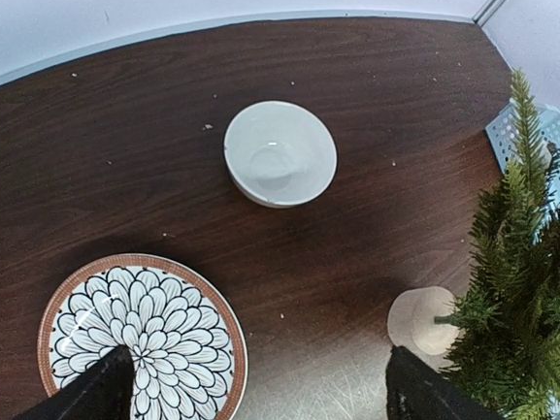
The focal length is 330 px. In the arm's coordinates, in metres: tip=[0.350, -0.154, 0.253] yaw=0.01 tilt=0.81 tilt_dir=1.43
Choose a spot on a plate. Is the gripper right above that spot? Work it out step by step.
Plate: pixel (145, 303)
Going straight down, the gripper lands at: (225, 336)
Offset right in the picture ≈ -0.082 m
Offset up in the picture ≈ 0.029 m
Picture right, in the arm's axes = (cos(yaw), sin(yaw)) = (cos(0.01), sin(0.01)) = (1.000, 0.010)
Picture up, in the arm's axes = (-sin(yaw), cos(yaw)) = (-0.010, 1.000)
Move = offset right · picture right + offset up · picture up = -0.082 · (1.000, 0.010) + 0.029 · (-0.010, 1.000) = (-0.082, 0.028) m
New position = tip + move = (0.350, -0.154) + (-0.082, 0.028) = (0.268, -0.126) m
Length of the move = √((-0.082)² + 0.028²) = 0.087 m
Lined up (within 0.02 m)? 0.087 ≥ 0.02, so no
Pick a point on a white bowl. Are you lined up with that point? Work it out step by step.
White bowl: pixel (280, 155)
Going straight down, the gripper lands at: (225, 336)
Offset right in the picture ≈ 0.057 m
Offset up in the picture ≈ 0.200 m
Picture right, in the arm's axes = (cos(yaw), sin(yaw)) = (cos(0.01), sin(0.01)) = (1.000, 0.010)
Picture up, in the arm's axes = (-sin(yaw), cos(yaw)) = (-0.010, 1.000)
Move = offset right · picture right + offset up · picture up = 0.057 · (1.000, 0.010) + 0.200 · (-0.010, 1.000) = (0.055, 0.201) m
New position = tip + move = (0.350, -0.154) + (0.055, 0.201) = (0.405, 0.047) m
Length of the move = √(0.055² + 0.201²) = 0.208 m
Lined up (within 0.02 m)? 0.208 ≥ 0.02, so no
